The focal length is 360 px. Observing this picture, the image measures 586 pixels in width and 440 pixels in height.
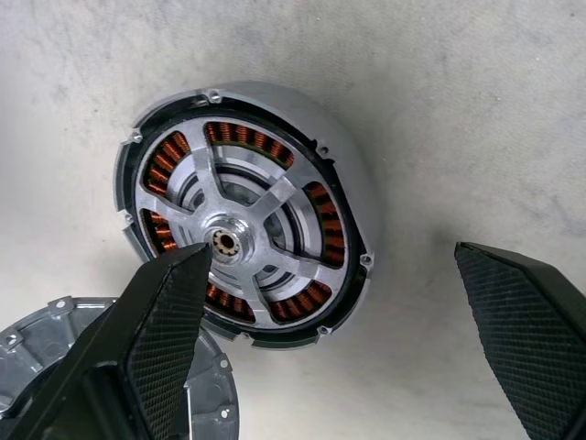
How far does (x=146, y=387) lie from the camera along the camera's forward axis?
63mm

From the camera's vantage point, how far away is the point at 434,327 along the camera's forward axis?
138mm

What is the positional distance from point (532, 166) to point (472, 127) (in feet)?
0.069

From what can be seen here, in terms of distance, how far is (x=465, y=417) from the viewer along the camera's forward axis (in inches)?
6.06

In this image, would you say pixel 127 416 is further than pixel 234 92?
No

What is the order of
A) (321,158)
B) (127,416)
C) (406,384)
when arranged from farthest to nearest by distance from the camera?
1. (406,384)
2. (321,158)
3. (127,416)

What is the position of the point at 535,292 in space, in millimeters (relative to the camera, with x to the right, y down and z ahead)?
(48, 13, 70)

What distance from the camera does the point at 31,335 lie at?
0.379 feet

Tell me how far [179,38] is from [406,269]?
0.120 meters

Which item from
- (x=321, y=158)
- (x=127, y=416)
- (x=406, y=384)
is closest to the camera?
(x=127, y=416)

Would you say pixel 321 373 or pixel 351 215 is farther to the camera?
pixel 321 373

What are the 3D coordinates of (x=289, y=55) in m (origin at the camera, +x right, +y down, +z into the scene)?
(-0.001, -0.057, 0.117)

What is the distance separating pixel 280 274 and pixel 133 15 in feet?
0.369

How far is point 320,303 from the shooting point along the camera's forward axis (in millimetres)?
121

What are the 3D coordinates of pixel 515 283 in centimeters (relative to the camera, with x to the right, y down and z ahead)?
(4.8, 1.2, 7.5)

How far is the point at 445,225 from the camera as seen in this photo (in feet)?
0.394

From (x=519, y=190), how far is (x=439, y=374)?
0.084 metres

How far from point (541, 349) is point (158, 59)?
151 millimetres

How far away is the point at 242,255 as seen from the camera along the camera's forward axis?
0.376 ft

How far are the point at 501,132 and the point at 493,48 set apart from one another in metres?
0.024

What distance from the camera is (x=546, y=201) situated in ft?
0.350

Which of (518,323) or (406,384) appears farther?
(406,384)

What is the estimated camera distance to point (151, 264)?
7.9 centimetres
